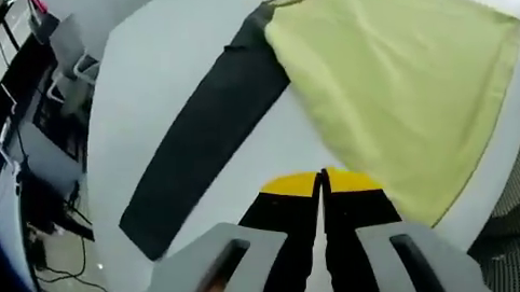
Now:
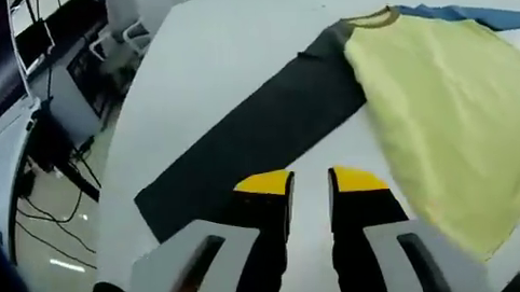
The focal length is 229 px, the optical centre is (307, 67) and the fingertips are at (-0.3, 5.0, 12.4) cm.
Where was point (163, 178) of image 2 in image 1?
[136, 198]
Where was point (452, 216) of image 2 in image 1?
[393, 179]
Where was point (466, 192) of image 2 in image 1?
[405, 151]
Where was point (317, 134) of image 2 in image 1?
[250, 123]
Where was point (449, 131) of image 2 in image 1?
[378, 94]
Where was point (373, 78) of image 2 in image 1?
[293, 55]
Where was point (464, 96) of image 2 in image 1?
[391, 54]
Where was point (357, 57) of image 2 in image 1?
[277, 38]
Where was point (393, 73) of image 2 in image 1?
[314, 46]
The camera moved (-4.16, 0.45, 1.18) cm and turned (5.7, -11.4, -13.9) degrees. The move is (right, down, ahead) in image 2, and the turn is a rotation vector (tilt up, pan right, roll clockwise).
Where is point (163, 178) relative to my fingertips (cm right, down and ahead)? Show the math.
Match in image 1: (136, 198)
Lens distortion: too large to triangulate
Depth ≈ 20.4 cm
Right of the camera ≈ -16.8 cm
Down from the camera ≈ 13.0 cm
Offset = (right, down, depth) − fingertips = (-16.8, 13.0, 20.4) − (-0.3, 5.0, 12.4) = (-16.5, 8.0, 8.0) cm
Is that point where the fingertips would close? no
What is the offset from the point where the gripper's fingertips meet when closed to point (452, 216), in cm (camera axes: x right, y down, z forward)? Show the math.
Match in image 1: (393, 179)
Lens distortion: too large to triangulate
Depth ≈ 13.1 cm
Right of the camera ≈ 12.0 cm
Down from the camera ≈ 12.4 cm
Offset = (right, down, depth) − fingertips = (12.0, 12.4, 13.1) − (-0.3, 5.0, 12.4) = (12.3, 7.4, 0.7) cm
Is that point where the fingertips would close? no
